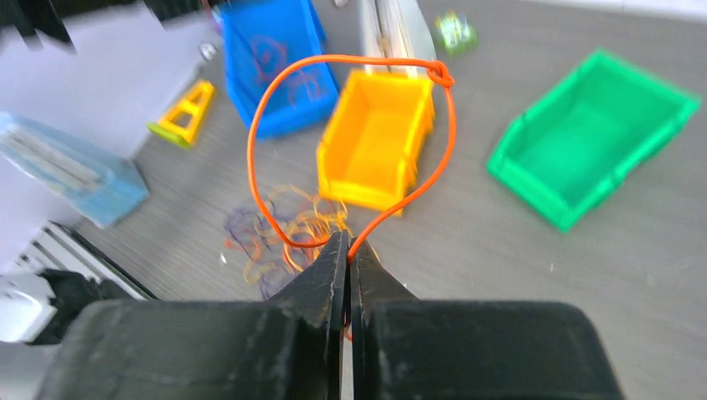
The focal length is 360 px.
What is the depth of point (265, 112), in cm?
63.6
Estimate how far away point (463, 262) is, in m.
0.448
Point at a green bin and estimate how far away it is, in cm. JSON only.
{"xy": [612, 114], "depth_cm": 45.6}
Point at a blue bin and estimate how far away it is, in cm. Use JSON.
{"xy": [273, 31], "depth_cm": 66.2}
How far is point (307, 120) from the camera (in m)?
0.569
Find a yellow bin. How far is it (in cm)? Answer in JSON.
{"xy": [381, 121], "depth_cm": 56.3}
